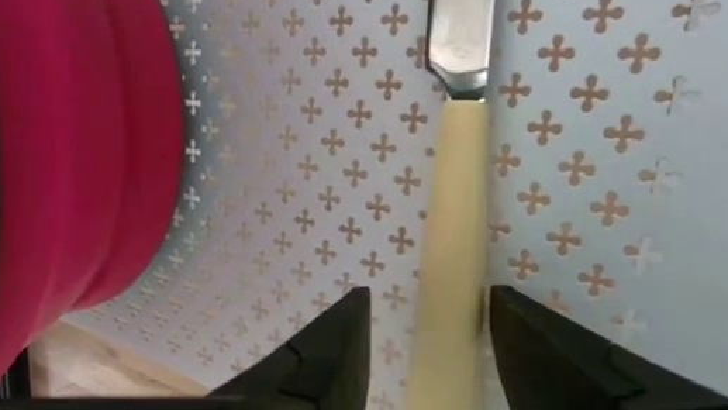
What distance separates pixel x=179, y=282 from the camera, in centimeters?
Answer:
Estimated at 16.5 centimeters.
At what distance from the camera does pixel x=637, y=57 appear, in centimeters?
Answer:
It's about 8.6 centimeters away.
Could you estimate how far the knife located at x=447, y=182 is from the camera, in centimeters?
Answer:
It's roughly 10.2 centimeters from the lens.
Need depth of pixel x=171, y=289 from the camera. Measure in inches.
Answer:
About 6.6 inches from the camera.
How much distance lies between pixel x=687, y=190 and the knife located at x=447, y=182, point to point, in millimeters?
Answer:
47 millimeters or so.
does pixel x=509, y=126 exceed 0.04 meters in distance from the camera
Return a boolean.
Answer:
true
